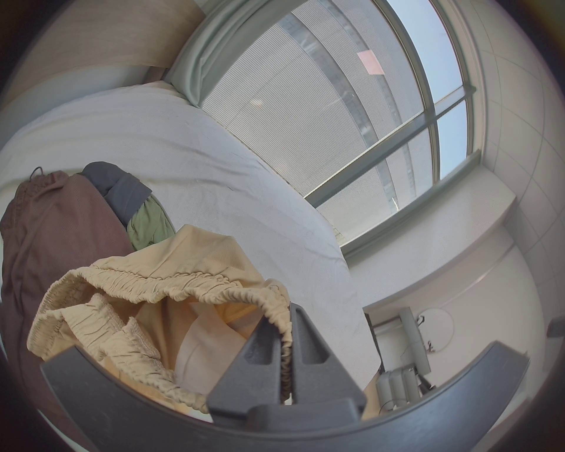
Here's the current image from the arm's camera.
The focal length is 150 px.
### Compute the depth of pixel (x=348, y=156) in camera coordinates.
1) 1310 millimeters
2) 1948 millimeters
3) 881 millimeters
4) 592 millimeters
1

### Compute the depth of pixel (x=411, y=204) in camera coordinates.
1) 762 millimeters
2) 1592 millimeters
2

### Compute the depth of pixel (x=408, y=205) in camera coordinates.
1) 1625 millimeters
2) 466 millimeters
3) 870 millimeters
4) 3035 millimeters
1

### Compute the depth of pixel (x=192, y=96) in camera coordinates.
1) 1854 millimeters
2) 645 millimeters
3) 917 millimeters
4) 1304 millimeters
2

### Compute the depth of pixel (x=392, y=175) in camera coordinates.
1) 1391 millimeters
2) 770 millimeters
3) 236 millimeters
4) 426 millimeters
1

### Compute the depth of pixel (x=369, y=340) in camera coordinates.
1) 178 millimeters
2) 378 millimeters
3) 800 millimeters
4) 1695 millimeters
3

